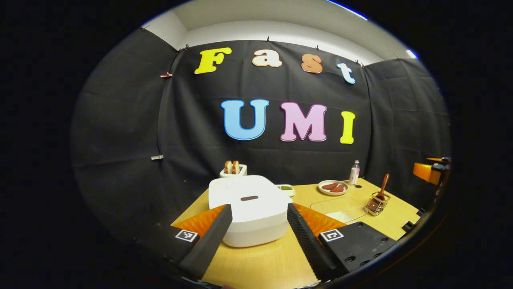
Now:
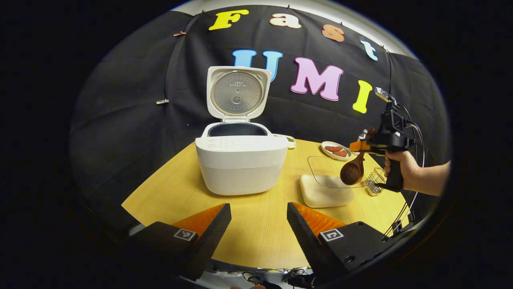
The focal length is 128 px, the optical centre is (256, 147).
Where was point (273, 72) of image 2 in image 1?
[262, 123]
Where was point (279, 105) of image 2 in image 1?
[273, 156]
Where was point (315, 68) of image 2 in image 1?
[300, 111]
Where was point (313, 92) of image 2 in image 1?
[302, 137]
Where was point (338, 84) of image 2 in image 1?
[323, 123]
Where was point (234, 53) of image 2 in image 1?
[222, 104]
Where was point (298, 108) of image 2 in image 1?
[291, 155]
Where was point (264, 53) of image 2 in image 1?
[251, 102]
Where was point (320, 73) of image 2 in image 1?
[305, 115]
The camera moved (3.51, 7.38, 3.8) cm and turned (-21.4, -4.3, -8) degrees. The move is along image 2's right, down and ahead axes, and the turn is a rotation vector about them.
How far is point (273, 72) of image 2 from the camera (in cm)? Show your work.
In image 1: (262, 123)
Lens distortion: too large to triangulate
Depth by eye ≈ 66.6 cm
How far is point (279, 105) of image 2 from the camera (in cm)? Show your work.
In image 1: (273, 156)
Lens distortion: too large to triangulate
Depth by eye ≈ 77.5 cm
